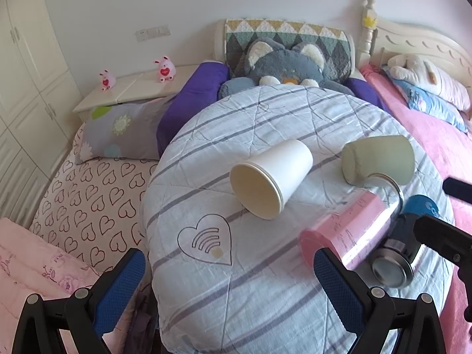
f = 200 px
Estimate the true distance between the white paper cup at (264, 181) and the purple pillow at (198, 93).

65.5 cm

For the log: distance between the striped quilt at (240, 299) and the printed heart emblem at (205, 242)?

7.7 cm

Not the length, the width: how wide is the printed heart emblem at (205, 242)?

6.4 cm

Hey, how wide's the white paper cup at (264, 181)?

5.9 cm

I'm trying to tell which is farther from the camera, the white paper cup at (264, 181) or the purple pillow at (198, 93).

The purple pillow

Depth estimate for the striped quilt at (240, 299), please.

19.0 cm

